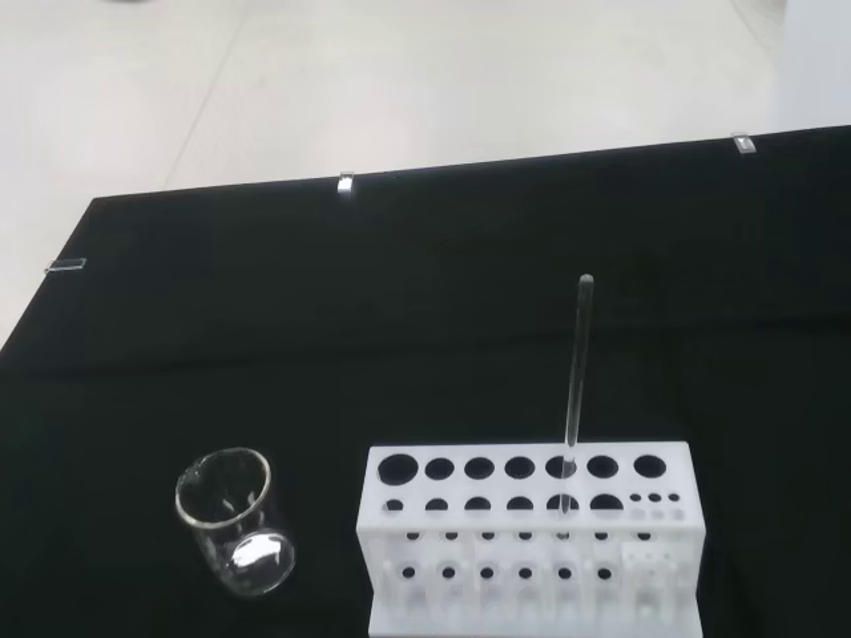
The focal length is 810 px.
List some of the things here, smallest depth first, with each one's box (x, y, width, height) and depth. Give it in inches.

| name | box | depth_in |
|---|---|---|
| glass stirring rod | [560, 274, 34, 239] | 18.4 |
| white test tube rack | [356, 443, 349, 195] | 21.7 |
| clear glass beaker | [176, 448, 119, 149] | 24.0 |

